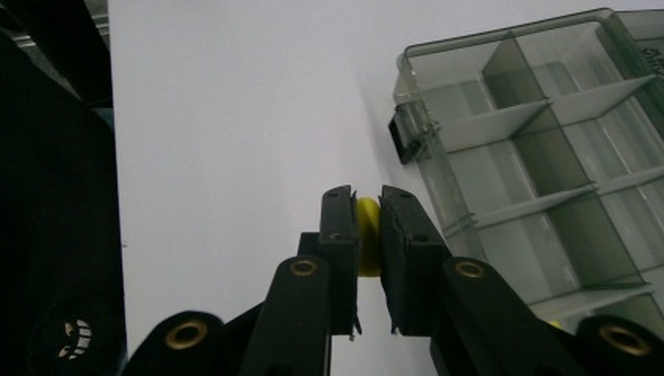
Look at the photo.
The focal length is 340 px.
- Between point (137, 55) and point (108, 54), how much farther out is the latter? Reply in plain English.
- By about 173 millimetres.
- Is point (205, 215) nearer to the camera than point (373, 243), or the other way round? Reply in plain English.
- Point (373, 243) is nearer.
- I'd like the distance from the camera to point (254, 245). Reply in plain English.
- About 191 millimetres.
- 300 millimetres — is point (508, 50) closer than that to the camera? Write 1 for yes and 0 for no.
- 1
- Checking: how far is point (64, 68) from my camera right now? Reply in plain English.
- Roughly 386 millimetres.
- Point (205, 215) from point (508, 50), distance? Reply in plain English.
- About 197 millimetres apart.
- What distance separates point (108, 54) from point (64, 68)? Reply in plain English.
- Around 48 millimetres, point to point.
